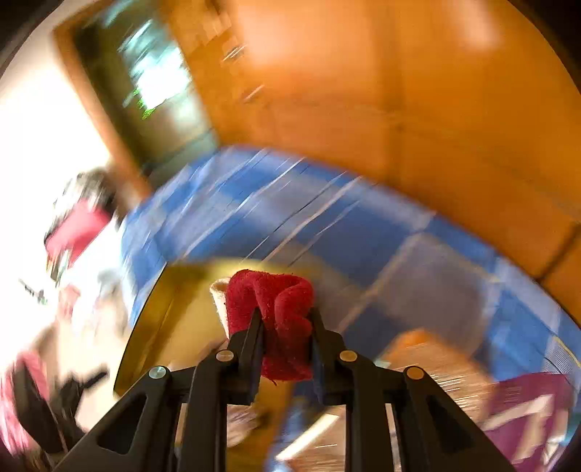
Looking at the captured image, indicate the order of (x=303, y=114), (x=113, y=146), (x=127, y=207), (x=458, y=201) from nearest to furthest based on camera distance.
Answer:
(x=458, y=201) → (x=303, y=114) → (x=113, y=146) → (x=127, y=207)

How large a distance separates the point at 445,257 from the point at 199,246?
0.457m

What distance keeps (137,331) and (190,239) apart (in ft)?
0.779

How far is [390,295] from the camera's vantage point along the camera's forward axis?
0.904 feet

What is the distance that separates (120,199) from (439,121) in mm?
1665

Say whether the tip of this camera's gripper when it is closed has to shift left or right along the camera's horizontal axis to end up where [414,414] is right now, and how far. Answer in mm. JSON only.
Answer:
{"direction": "right", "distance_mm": 37}

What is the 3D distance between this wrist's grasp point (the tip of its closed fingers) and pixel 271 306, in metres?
0.027

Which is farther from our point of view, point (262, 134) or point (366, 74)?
point (262, 134)

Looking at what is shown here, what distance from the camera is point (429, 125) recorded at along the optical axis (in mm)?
253

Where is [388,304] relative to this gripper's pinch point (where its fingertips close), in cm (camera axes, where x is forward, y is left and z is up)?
(13.9, -13.5, -3.2)

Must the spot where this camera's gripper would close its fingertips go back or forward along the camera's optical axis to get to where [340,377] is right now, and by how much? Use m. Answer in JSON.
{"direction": "back", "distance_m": 0.059}

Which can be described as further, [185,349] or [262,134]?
[262,134]

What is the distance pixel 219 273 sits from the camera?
353mm

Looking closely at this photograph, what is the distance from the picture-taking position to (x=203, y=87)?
4.142 feet

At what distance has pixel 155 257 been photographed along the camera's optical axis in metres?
0.462

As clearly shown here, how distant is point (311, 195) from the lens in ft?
1.456

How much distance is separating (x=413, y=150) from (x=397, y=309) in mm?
266

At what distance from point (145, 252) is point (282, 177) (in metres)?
0.394

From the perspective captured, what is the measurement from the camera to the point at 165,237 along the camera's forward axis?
50.2 cm

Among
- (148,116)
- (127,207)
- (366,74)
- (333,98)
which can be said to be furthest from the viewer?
(148,116)

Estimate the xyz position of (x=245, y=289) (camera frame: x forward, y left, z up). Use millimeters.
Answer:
(118, 22, -20)

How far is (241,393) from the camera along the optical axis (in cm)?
6.3

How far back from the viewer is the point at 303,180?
0.483 m

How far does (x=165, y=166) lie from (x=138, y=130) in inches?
28.33

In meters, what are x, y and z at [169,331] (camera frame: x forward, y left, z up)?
(0.333, 0.202, -0.136)

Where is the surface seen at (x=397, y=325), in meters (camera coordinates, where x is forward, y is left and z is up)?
(0.249, -0.142, -0.092)

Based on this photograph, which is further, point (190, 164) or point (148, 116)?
point (148, 116)
